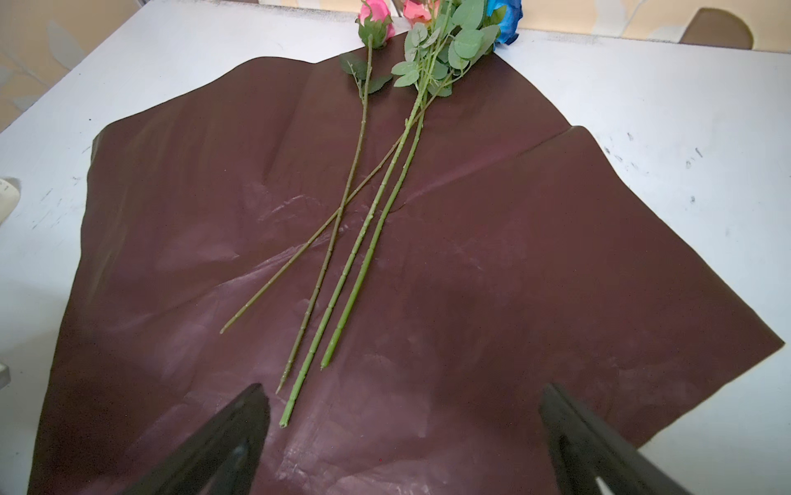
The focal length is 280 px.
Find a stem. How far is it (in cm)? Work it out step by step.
Pixel: (391, 200)
Edge pixels: (323, 367), (423, 120)
Size in the image = √((423 - 323)² + (367 - 120)²) = 266 px
True size ≈ 27.8 cm
Distance from the camera = focal length · true size / size in the image = 280 · 27.8 / 266 = 29.3 cm
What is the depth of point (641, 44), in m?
0.40
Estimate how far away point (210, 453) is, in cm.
6.7
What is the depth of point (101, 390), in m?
0.23
